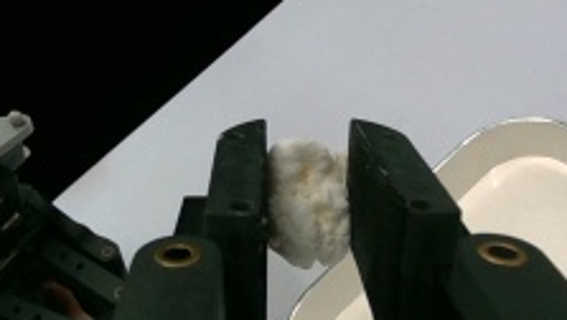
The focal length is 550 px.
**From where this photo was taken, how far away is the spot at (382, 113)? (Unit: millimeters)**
332

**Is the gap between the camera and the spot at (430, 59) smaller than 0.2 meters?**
no

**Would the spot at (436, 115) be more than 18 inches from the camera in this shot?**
no

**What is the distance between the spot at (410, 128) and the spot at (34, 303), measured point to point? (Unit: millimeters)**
206

